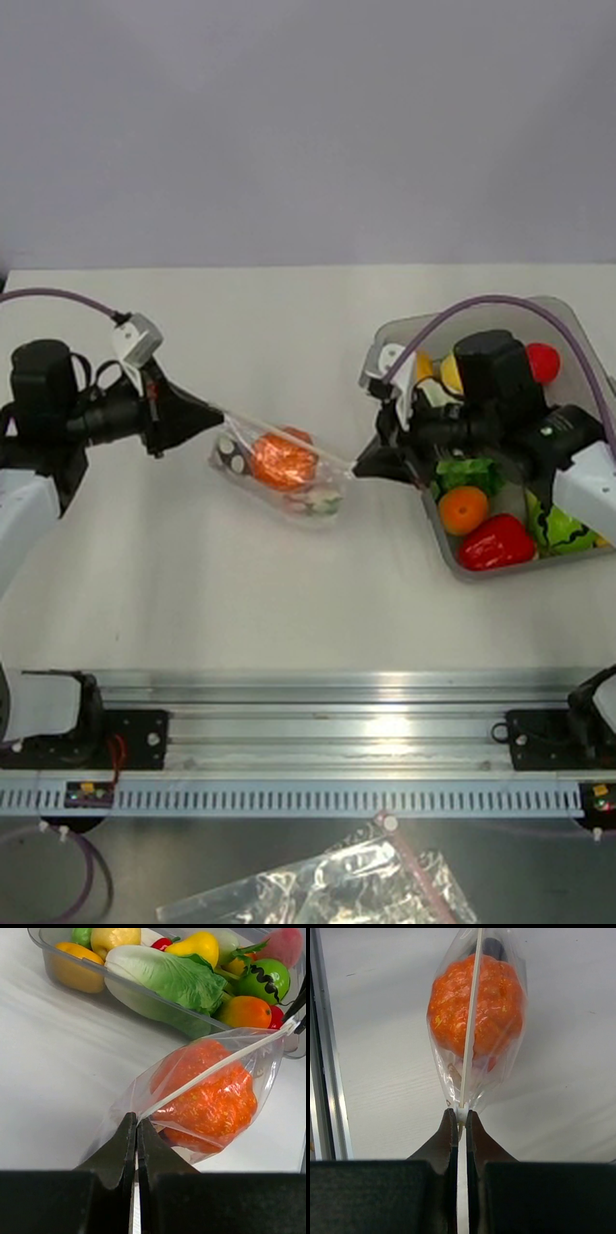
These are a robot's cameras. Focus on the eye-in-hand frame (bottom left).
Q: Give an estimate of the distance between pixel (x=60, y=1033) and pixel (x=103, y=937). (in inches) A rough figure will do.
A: 6 inches
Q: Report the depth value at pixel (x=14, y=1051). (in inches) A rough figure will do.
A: 15 inches
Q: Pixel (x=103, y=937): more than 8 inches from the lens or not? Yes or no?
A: yes
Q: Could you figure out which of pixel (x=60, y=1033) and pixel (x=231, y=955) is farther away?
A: pixel (x=231, y=955)
